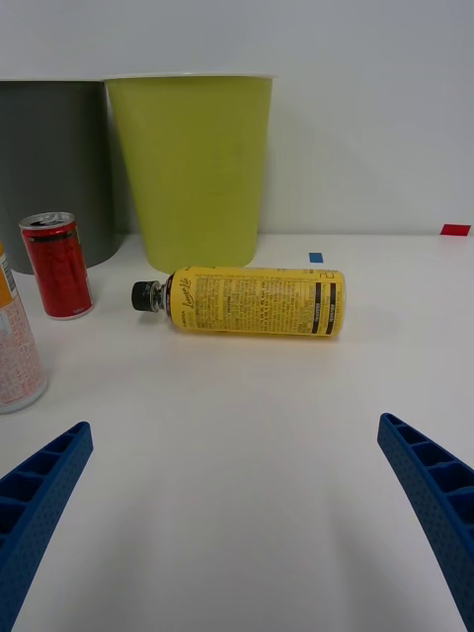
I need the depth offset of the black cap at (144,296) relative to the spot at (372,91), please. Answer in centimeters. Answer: -15.6
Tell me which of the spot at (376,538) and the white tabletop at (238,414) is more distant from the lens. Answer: white tabletop at (238,414)
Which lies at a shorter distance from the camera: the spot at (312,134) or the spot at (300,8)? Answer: spot at (300,8)
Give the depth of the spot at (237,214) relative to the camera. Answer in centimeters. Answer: 48.7
